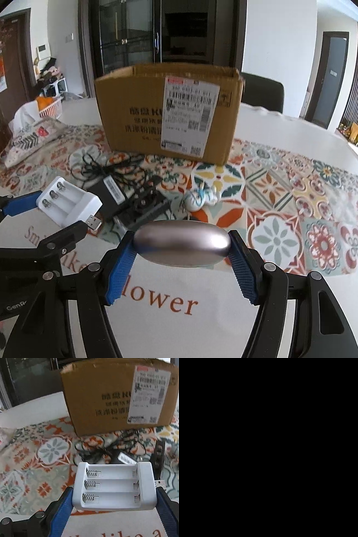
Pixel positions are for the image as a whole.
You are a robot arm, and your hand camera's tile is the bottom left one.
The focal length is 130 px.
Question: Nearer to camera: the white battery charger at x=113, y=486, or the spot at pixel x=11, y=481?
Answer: white battery charger at x=113, y=486

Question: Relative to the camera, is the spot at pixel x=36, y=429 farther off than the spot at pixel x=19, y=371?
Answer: No.

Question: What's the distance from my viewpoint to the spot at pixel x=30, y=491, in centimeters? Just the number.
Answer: 22.1

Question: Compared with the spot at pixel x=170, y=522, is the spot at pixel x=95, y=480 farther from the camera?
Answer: Yes.

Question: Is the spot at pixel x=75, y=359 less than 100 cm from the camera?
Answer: No.

